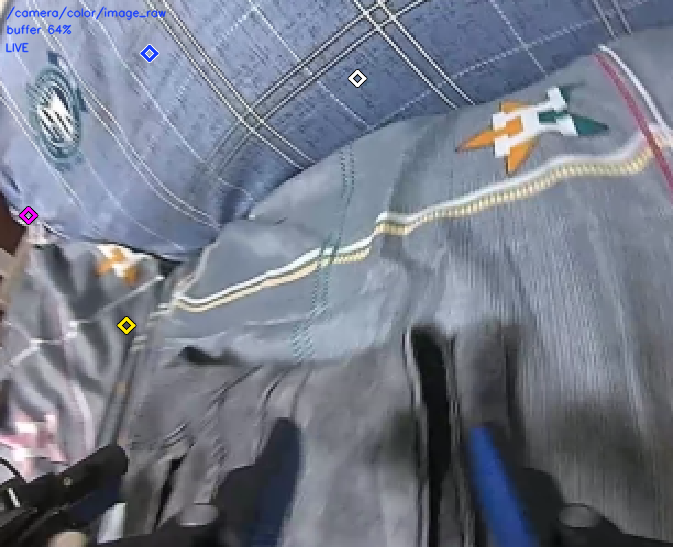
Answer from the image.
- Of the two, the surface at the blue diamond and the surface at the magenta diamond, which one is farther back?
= surface at the magenta diamond
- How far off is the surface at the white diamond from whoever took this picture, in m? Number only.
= 0.37
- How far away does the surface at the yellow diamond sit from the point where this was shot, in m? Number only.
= 0.54
